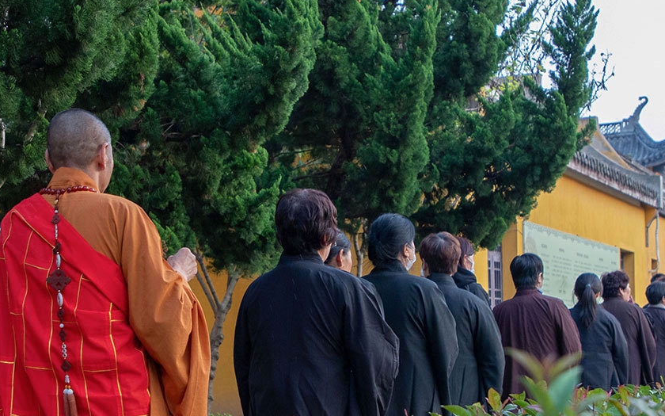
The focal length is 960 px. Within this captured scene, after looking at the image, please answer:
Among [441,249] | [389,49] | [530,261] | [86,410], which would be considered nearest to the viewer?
[86,410]

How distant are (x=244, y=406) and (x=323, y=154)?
4202 millimetres

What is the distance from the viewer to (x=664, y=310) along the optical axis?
29.8ft

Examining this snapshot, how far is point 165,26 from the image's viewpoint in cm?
560

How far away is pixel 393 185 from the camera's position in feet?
23.9

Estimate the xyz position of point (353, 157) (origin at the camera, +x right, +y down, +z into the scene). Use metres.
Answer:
(0.16, -0.41, 7.76)

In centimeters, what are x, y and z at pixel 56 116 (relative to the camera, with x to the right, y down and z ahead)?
(-101, -33, 344)

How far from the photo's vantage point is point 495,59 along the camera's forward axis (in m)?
8.27

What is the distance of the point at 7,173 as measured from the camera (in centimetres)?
430

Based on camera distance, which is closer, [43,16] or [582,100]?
[43,16]

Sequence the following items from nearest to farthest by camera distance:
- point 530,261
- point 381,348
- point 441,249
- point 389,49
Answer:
point 381,348 → point 441,249 → point 530,261 → point 389,49

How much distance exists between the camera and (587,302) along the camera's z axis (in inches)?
280

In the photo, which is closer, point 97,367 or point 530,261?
point 97,367

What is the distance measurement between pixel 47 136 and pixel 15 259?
1.88 ft

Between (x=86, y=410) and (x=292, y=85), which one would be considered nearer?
(x=86, y=410)

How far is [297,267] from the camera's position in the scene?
363 centimetres

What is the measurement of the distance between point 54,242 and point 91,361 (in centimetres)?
43

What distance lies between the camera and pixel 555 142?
8.32m

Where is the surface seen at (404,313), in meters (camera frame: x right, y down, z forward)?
(0.31, 0.47, 4.25)

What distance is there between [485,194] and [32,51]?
490 cm

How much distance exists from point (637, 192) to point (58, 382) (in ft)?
47.4

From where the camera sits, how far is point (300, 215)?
3648 millimetres

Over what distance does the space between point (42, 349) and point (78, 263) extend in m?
0.31
